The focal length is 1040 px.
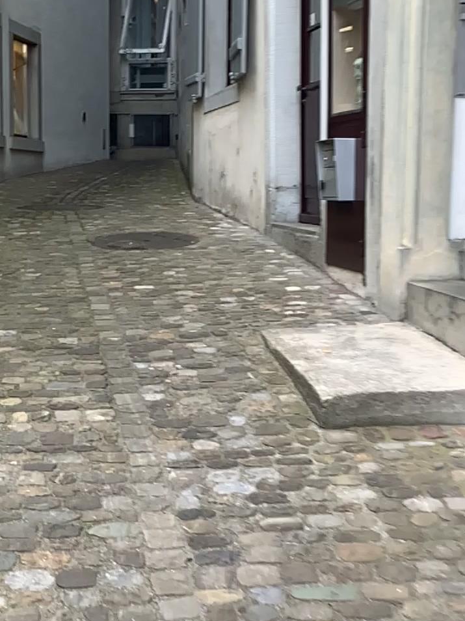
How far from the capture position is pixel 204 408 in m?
3.58

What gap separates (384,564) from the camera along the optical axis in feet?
8.61

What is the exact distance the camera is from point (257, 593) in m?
2.48

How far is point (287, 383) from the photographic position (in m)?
3.82

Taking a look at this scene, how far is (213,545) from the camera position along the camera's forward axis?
2685mm

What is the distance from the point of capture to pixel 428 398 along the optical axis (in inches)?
139

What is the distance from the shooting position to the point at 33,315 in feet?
15.5

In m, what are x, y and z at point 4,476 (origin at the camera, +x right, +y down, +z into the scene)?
(-0.66, 0.48, 3.00)

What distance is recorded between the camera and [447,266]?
4.60 meters

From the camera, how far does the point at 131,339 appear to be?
14.3 feet
